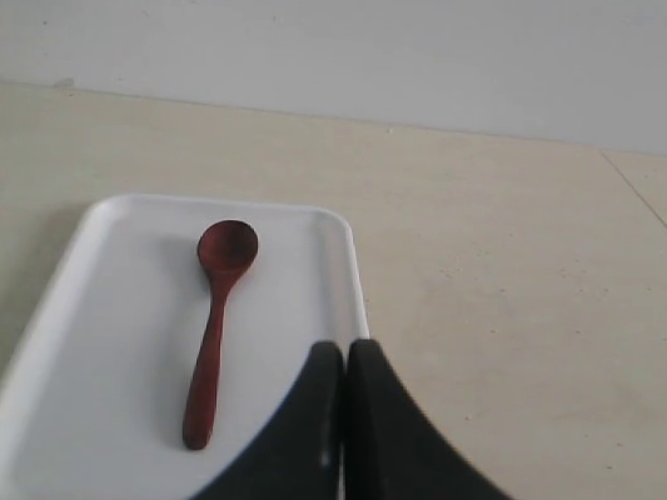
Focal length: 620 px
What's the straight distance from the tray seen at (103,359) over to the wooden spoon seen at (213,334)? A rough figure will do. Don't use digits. Six centimetres.
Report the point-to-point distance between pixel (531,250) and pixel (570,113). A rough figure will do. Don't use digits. Twenty-four centimetres.
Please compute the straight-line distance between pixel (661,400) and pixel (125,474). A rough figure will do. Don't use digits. Thirty-one centimetres.
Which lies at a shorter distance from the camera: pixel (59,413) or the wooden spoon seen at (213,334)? Pixel (59,413).
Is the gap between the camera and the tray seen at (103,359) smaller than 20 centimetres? No.
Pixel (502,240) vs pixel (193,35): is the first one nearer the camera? Yes.
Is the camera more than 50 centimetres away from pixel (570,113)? Yes.
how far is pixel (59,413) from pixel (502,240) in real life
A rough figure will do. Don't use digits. Thirty-five centimetres.
